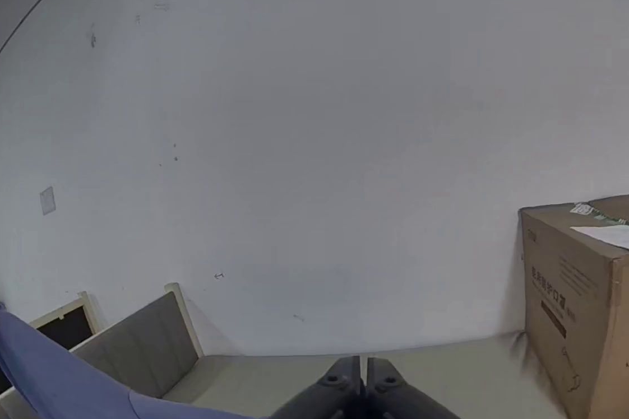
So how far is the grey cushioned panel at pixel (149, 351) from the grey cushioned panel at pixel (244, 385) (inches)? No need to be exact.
17 inches
